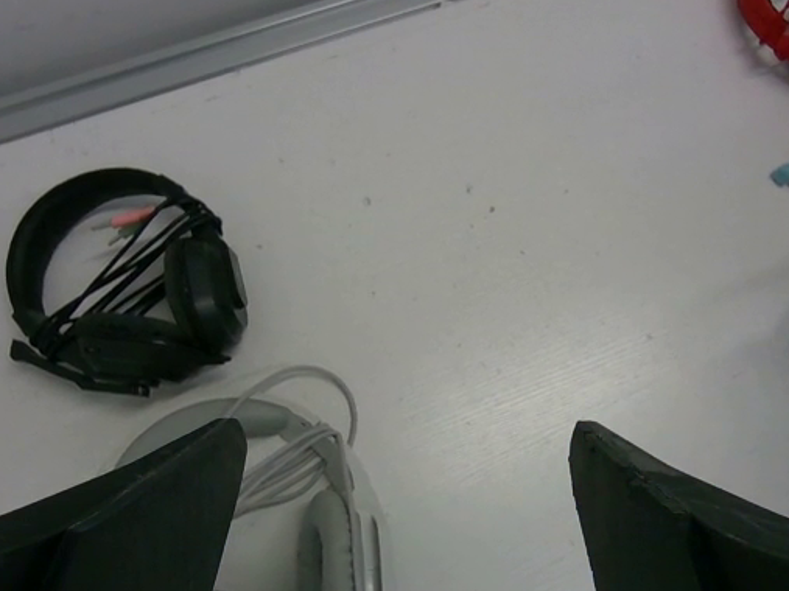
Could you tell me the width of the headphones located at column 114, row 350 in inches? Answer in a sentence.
That'd be about 6.9 inches.
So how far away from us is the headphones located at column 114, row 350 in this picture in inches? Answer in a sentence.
The headphones located at column 114, row 350 sits about 16.0 inches away.
